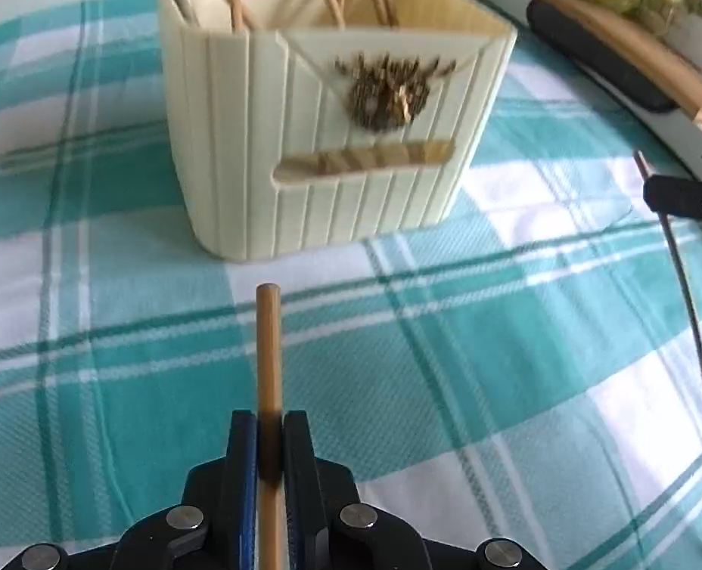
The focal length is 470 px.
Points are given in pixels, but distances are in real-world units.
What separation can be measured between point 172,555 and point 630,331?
0.296 m

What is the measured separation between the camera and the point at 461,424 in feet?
0.678

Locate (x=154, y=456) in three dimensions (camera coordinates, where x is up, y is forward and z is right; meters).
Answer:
(-0.071, 0.169, -0.078)

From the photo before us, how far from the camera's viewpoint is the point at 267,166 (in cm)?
19.4

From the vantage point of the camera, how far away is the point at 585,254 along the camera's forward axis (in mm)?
300

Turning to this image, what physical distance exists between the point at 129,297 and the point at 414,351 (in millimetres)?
143

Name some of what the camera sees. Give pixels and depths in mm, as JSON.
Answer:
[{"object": "wooden chopstick", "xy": [269, 351], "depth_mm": 126}, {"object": "cream ribbed utensil holder", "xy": [330, 109], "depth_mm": 182}]

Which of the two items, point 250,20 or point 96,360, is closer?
point 96,360

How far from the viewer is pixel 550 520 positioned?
0.602 ft

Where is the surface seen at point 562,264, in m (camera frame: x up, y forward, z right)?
(0.015, 0.288, 0.141)

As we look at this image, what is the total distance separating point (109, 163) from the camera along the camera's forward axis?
10.66 inches

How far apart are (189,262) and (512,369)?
0.581 feet

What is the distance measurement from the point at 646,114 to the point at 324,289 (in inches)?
19.17

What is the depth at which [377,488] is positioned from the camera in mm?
181

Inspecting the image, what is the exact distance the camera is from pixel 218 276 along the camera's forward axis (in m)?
0.231

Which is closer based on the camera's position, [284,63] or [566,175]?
[284,63]

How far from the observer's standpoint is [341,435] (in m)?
0.193

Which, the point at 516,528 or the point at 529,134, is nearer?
the point at 516,528
